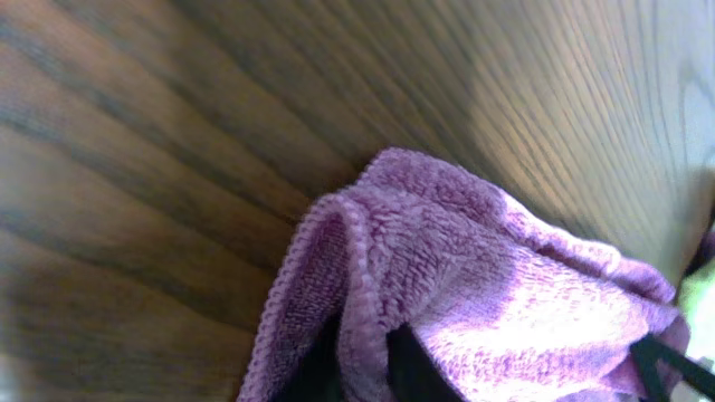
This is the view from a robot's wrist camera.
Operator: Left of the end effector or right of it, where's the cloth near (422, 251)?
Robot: Easy: right.
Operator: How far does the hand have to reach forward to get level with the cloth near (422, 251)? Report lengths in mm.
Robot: The cloth near (422, 251) is 10 mm ahead.
